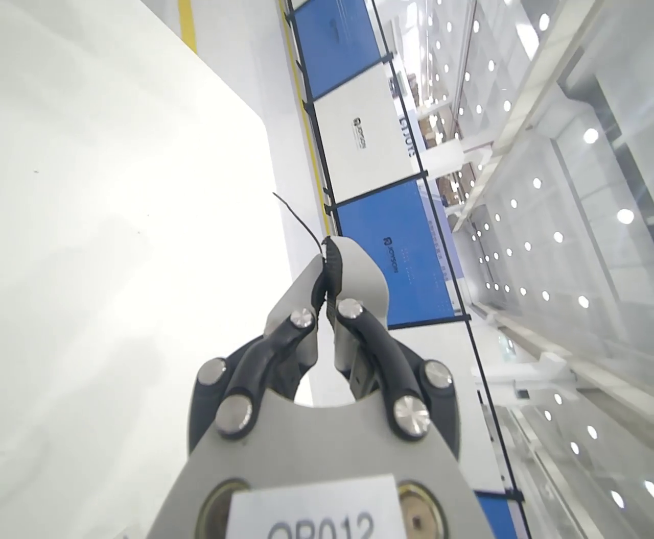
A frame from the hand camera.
Distance, the surface at x=83, y=218 to the surface at x=531, y=338?
Answer: 7.33 m
Which object has the greater depth, the surface at x=177, y=123 or the surface at x=543, y=311?
Answer: the surface at x=543, y=311
Need depth of the surface at x=523, y=328 from the camera.
Answer: 5.74 m
Are the camera and the surface at x=387, y=143 separated by more than 3.8 m?
Answer: nope
Range to the surface at x=382, y=42?
Answer: 2.25 m
In terms of depth, which comes first from the camera: the surface at x=83, y=218 or the surface at x=531, y=338?
Answer: the surface at x=83, y=218
Distance of the surface at x=177, y=123 relative to the surface at x=543, y=311?
Answer: 7.63 m
What is the direct line distance between the surface at x=382, y=42 and the surface at x=523, y=328?
Answer: 6.77 m
